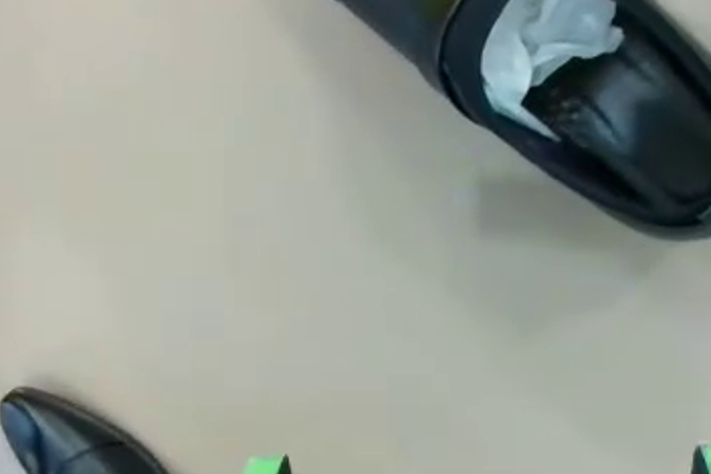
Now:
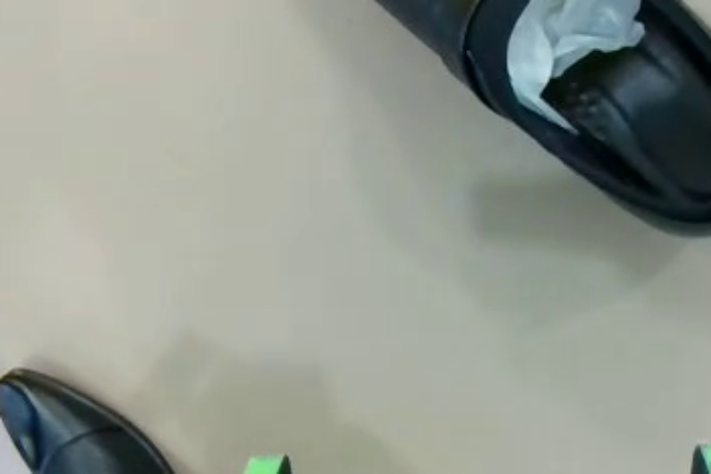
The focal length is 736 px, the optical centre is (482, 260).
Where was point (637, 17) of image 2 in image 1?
[614, 23]
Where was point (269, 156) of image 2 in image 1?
[259, 170]
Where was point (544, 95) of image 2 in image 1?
[524, 104]
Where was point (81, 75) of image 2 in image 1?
[73, 95]
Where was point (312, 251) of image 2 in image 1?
[303, 263]
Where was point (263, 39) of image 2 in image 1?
[249, 54]
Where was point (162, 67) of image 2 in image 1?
[151, 85]
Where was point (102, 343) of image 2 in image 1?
[101, 360]
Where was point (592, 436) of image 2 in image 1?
[588, 440]
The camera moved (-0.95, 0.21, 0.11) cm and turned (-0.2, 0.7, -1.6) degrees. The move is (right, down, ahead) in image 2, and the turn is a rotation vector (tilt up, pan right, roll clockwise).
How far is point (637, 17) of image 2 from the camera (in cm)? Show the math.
Same point in image 1: (614, 23)
Lens distortion: too large to triangulate
Depth ≈ 24.4 cm
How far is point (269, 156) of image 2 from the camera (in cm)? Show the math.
Same point in image 1: (259, 170)
Lens distortion: too large to triangulate
Depth ≈ 35.8 cm
